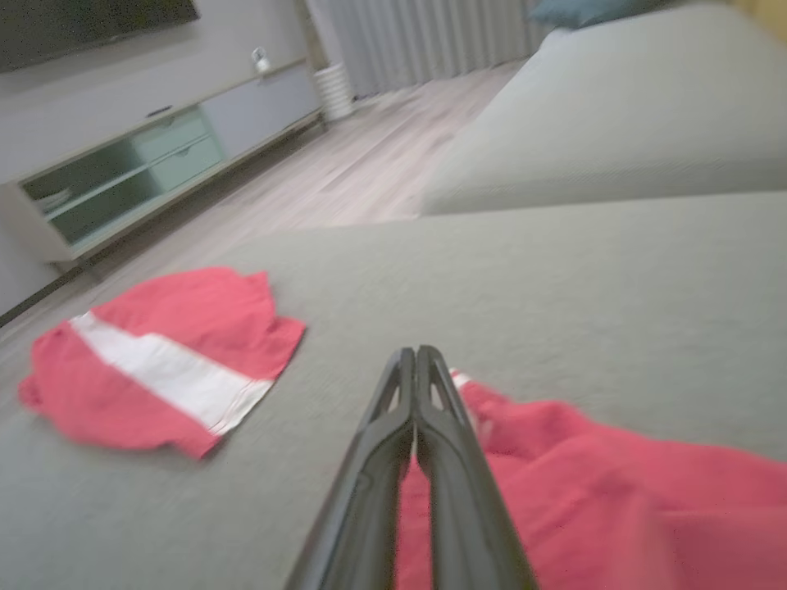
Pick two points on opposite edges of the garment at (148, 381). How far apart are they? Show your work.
Actual size ≈ 18.8 cm
Edges: (57, 427), (279, 317)
Size in pixels = sqrt((279 - 57)^2 + (427 - 317)^2) = 248 px
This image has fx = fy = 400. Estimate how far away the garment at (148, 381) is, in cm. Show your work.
Distance = focal length * actual size / size in pixels = 400 * 18.8 / 248 = 30.3 cm
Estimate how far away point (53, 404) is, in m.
0.31
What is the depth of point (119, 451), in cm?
27.3
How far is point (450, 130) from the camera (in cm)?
210.0
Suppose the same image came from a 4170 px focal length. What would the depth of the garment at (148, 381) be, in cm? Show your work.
Distance = focal length * actual size / size in pixels = 4170 * 18.8 / 248 = 316.1 cm
